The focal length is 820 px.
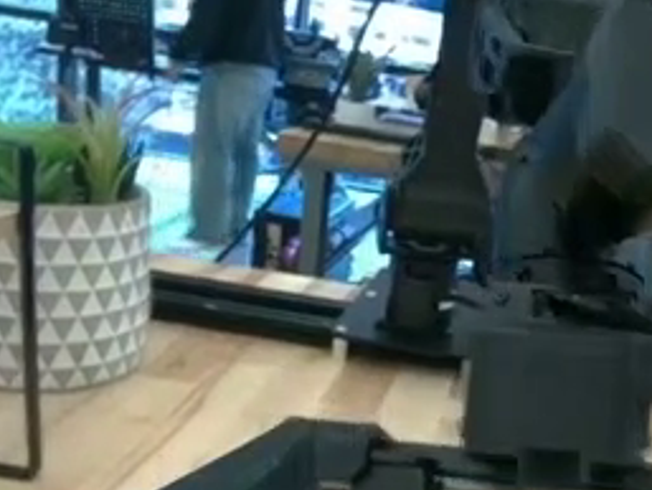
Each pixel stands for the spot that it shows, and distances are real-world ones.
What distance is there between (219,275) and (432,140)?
0.303 m

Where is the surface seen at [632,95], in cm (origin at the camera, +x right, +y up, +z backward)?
(7.8, 3.9, -20.2)

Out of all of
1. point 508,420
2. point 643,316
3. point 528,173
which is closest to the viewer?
point 508,420

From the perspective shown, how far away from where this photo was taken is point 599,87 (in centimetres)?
20.8

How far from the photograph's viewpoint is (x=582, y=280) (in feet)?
0.834

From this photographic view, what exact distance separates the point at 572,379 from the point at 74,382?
0.440 meters

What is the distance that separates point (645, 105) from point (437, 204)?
42.9cm

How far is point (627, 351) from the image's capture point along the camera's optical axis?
0.652ft

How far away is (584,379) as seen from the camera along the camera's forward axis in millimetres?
206

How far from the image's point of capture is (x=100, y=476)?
1.569 feet

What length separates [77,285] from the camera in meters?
0.563

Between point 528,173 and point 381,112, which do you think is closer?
point 528,173

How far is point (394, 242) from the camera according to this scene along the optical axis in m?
0.671

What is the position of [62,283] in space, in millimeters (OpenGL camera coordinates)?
(-161, -25, -557)

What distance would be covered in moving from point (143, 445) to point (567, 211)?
1.136 feet

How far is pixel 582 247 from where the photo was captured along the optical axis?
0.258 m

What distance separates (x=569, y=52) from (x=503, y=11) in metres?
0.040

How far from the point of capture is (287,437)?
0.101 metres

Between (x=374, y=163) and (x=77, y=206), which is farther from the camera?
(x=374, y=163)

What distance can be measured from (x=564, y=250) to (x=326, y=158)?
1713mm

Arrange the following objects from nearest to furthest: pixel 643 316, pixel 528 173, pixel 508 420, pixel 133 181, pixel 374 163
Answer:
1. pixel 508 420
2. pixel 643 316
3. pixel 528 173
4. pixel 133 181
5. pixel 374 163

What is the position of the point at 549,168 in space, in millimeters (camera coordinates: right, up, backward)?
(72, 25, -259)
